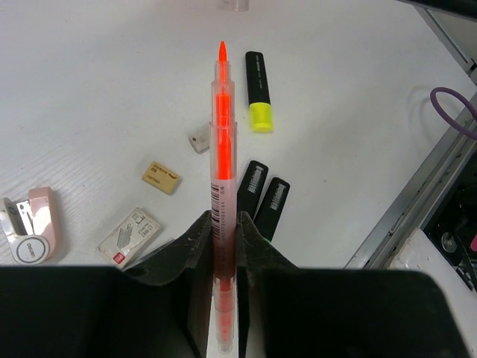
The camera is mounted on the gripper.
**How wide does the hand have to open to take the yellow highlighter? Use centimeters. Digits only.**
2.6

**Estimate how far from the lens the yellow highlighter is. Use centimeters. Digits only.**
34.8

